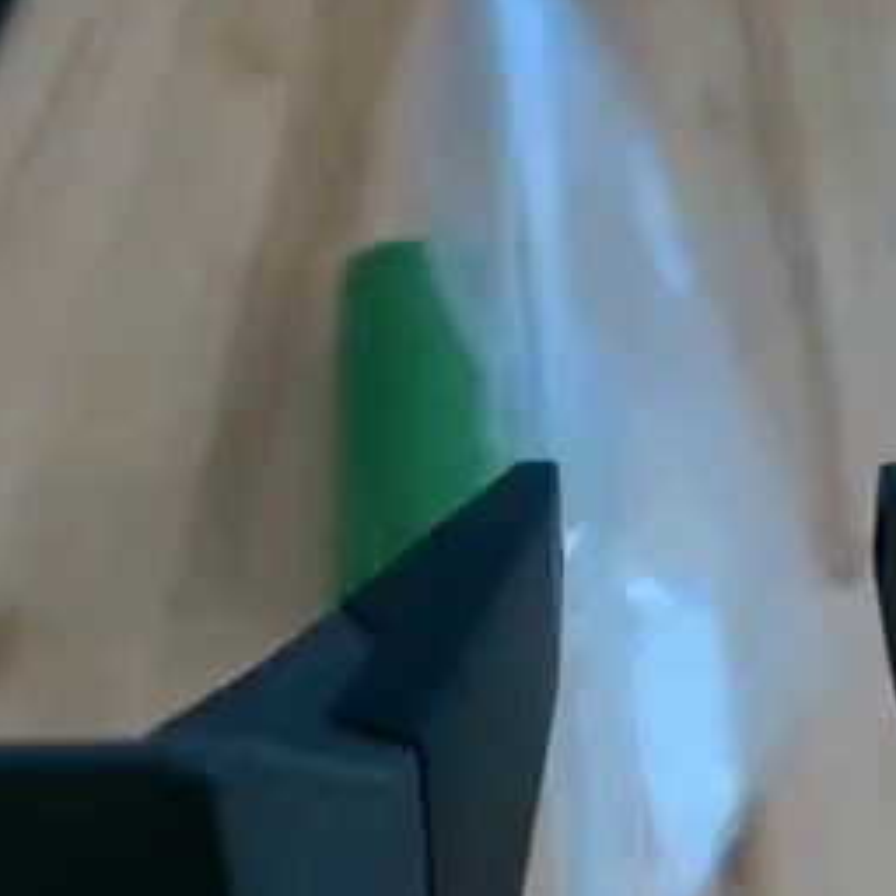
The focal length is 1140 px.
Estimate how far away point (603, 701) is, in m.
0.274
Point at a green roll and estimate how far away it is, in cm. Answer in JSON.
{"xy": [414, 456], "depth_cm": 26.6}
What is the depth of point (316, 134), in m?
0.371
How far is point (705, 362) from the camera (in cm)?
33.8
